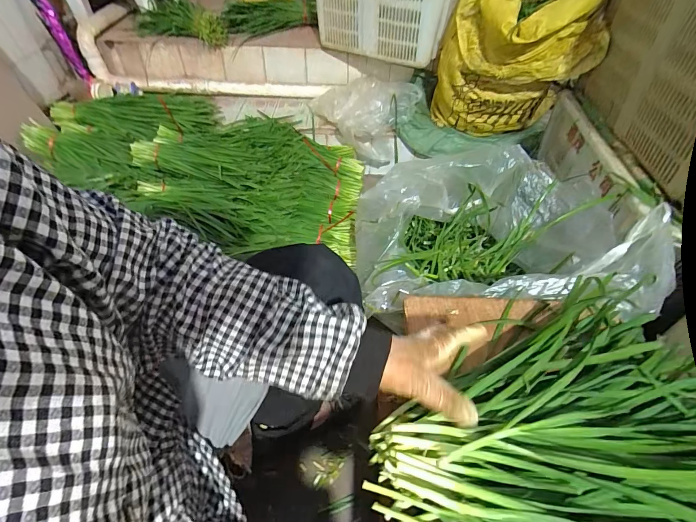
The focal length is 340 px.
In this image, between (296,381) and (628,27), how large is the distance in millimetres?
972

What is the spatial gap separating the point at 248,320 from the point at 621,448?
14.61 inches

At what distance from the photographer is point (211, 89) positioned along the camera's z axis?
1.343 metres

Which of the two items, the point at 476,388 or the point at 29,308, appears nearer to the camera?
the point at 29,308

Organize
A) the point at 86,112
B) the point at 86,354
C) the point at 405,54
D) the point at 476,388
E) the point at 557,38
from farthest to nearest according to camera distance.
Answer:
the point at 86,112, the point at 405,54, the point at 557,38, the point at 476,388, the point at 86,354

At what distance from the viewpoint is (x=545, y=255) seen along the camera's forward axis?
2.257 feet

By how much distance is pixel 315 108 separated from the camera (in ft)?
4.026

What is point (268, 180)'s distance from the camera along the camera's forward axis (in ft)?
3.297

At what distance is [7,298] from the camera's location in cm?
16.1

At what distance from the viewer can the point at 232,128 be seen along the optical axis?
1.186 meters

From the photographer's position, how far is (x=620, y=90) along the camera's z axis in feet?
2.411

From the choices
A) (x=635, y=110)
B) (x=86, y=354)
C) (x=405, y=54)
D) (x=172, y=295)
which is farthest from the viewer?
(x=405, y=54)

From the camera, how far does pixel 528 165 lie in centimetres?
71.2

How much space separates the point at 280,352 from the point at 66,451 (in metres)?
0.144

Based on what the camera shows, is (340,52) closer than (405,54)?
No

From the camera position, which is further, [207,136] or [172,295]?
[207,136]

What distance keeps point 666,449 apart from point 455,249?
501 mm

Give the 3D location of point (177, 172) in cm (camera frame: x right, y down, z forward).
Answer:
(-52.6, -27.4, 106.3)

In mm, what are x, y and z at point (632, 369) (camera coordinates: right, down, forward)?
(331, 126, 399)

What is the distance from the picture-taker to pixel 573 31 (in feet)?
2.553

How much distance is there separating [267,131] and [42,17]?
93.9 cm

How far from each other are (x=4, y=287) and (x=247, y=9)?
1.522 m

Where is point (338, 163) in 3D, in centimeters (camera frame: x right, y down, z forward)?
(-2.9, -30.4, 107.2)
